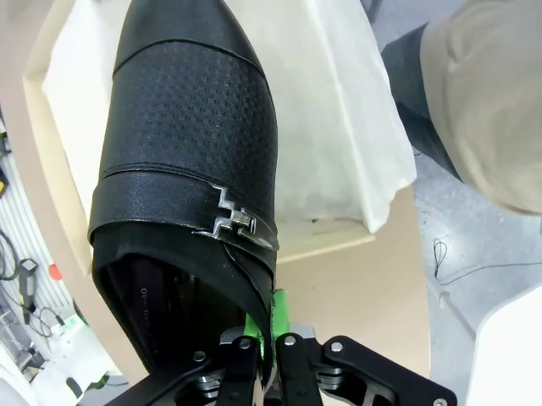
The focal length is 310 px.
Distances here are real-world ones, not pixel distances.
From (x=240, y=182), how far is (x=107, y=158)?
55 mm

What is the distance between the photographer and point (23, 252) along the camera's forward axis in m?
0.64

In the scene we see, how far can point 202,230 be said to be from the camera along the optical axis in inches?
3.94

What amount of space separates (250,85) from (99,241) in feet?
0.30

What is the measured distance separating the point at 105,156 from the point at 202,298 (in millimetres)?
73

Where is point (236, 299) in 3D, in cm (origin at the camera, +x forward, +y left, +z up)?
(10.3, 1.1, -3.1)

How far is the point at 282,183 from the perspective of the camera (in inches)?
14.69

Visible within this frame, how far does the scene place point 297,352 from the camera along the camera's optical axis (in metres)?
0.09

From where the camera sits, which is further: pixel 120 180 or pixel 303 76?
pixel 303 76

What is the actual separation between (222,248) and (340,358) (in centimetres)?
5.4

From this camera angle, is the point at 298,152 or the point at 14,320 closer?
the point at 298,152

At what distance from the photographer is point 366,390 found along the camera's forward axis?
8.1 cm

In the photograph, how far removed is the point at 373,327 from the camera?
1.431 feet

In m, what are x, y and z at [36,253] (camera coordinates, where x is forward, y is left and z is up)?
(0.631, 0.604, -0.111)

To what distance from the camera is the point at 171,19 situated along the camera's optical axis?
122mm

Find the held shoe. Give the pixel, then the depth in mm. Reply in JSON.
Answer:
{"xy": [186, 169], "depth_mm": 107}

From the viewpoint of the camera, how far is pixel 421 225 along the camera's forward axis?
1276 millimetres
